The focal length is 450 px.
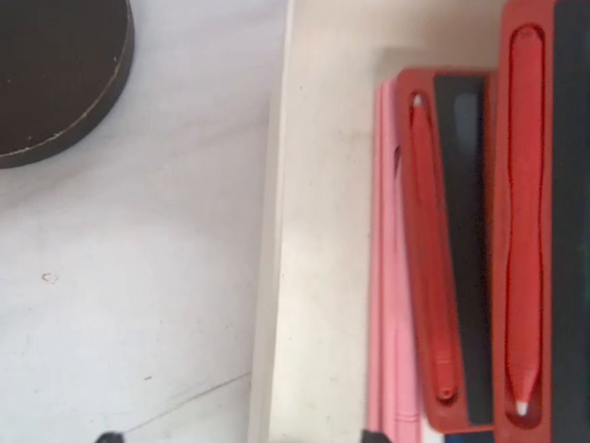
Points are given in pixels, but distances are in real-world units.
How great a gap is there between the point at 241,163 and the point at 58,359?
111 mm

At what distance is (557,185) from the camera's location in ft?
0.517

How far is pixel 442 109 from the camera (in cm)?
20.5

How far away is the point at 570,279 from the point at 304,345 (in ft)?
0.323

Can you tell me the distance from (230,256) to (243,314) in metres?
0.024

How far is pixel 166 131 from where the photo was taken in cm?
20.0

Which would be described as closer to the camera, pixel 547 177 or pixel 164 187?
pixel 547 177

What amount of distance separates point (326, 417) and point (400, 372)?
3.5 centimetres

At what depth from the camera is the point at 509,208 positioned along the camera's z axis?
0.164 metres

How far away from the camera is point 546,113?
160mm

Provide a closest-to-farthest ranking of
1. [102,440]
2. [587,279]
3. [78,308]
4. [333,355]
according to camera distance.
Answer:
[102,440]
[587,279]
[78,308]
[333,355]

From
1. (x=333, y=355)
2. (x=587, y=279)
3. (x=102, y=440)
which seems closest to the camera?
(x=102, y=440)

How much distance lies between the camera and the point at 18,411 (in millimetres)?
172

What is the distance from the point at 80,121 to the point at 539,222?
0.563ft

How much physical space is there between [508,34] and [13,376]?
0.222 metres

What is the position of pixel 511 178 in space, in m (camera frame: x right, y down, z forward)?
(0.071, -0.014, 0.164)

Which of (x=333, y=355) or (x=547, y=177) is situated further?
(x=333, y=355)

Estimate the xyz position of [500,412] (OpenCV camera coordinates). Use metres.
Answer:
(0.066, 0.059, 0.165)

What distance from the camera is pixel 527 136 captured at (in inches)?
6.38

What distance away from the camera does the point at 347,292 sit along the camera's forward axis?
0.208 metres

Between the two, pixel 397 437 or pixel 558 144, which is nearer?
pixel 558 144

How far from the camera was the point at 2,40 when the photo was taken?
17.0cm

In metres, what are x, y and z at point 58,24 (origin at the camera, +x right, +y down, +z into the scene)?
(-0.101, -0.078, 0.176)
